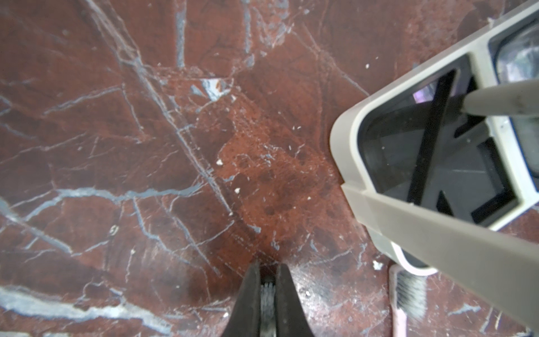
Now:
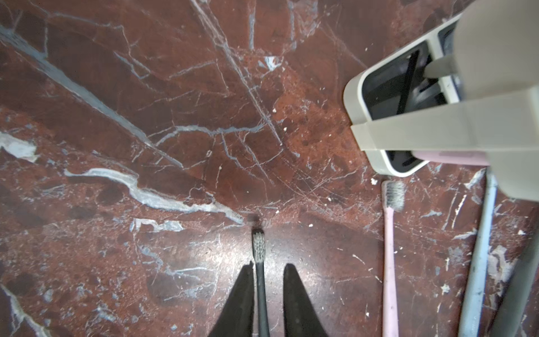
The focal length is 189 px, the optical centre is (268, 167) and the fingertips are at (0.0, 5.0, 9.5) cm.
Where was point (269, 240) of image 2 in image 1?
out of view
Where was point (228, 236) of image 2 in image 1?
out of view
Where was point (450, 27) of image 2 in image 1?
[510, 31]
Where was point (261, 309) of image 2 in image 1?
out of view
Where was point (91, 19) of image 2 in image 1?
out of view
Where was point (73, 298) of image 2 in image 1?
out of view
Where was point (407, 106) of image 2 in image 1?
[434, 159]
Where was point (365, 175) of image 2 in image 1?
[363, 257]
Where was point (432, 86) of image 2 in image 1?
[475, 126]
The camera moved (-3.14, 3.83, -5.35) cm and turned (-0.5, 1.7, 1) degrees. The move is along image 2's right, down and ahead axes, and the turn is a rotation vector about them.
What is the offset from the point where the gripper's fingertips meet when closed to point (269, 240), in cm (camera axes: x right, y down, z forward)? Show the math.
Same point in image 1: out of view, so can't triangulate
Estimated depth ~ 15.3 cm
Right of the camera ~ 0.1 cm
Down from the camera ~ 5.5 cm
Offset = (right, down, depth) - fingertips = (0.1, 5.5, 15.3) - (0.0, 5.0, 9.5) = (0.1, 0.5, 5.8) cm
If I closed now, would that point be between the fingertips? no
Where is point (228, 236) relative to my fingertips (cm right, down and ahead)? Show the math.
Same point in image 1: out of view, so can't triangulate
Estimated depth ~ 14.8 cm
Right of the camera ~ -3.1 cm
Down from the camera ~ 5.0 cm
Offset = (right, down, depth) - fingertips = (-3.1, 5.0, 14.8) - (0.0, 5.0, 9.5) = (-3.1, 0.0, 5.3) cm
If I closed now, would that point be between the fingertips? no
